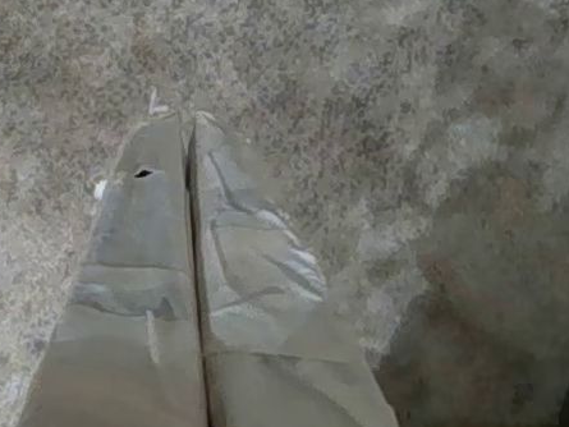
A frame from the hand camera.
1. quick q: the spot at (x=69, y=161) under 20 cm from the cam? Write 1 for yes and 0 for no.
0
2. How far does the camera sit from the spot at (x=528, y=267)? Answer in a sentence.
Relative to the camera, the spot at (x=528, y=267) sits at a depth of 58.5 cm.
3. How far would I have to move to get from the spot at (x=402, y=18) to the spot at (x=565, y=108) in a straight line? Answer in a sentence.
Between the spot at (x=402, y=18) and the spot at (x=565, y=108), the distance is 12.0 cm.
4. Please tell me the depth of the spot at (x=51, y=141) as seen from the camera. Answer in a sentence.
Seen from the camera, the spot at (x=51, y=141) lies at a depth of 51.1 cm.
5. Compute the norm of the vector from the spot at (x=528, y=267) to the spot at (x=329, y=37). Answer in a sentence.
distance from the spot at (x=528, y=267) to the spot at (x=329, y=37) is roughly 20.0 cm
